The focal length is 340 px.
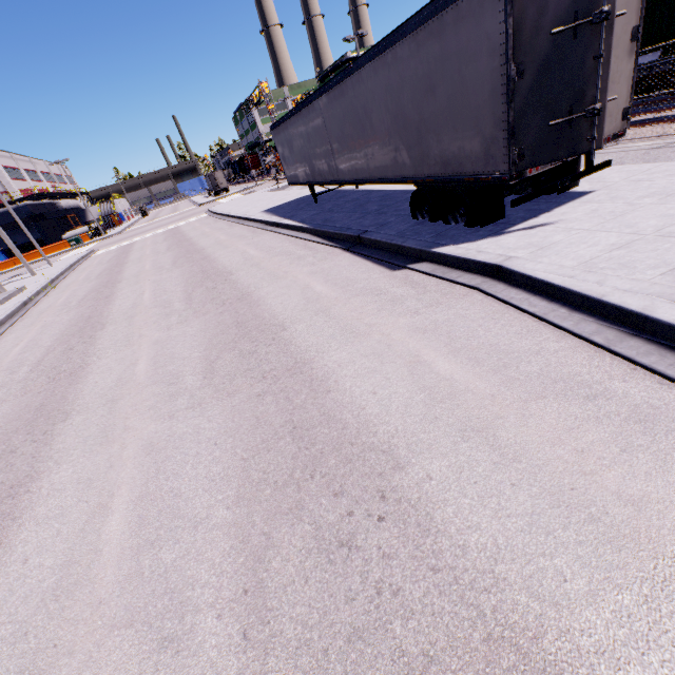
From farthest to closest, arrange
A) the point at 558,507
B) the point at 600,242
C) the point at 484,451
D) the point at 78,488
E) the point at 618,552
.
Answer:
the point at 600,242
the point at 78,488
the point at 484,451
the point at 558,507
the point at 618,552

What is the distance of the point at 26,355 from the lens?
903cm

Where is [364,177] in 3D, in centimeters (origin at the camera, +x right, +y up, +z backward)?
(81, 483, -1020)

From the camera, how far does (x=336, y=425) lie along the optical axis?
3574 mm

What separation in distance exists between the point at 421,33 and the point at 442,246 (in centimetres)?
373

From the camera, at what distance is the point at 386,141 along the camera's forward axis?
837cm

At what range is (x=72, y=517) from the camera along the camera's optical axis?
3.53m

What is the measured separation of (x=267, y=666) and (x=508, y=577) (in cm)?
155

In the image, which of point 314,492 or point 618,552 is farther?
point 314,492

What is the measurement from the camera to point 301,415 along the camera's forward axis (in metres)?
3.88

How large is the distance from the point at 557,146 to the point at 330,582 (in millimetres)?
6588

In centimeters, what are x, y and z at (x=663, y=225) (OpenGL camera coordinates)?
(456, 157, -472)

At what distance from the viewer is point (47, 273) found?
2402cm

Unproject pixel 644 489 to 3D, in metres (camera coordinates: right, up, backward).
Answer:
(2.05, -1.02, -2.25)

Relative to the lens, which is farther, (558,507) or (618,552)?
(558,507)

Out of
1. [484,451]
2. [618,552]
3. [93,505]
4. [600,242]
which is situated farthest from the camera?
[600,242]

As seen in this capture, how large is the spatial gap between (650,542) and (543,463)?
2.28 feet

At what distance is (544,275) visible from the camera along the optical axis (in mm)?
4418

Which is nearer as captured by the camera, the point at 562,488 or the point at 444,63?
the point at 562,488

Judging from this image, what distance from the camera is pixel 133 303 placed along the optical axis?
10.7 m

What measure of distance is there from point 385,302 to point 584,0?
4.73 meters

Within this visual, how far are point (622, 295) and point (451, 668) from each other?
12.3 ft

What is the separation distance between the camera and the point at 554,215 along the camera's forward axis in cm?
620
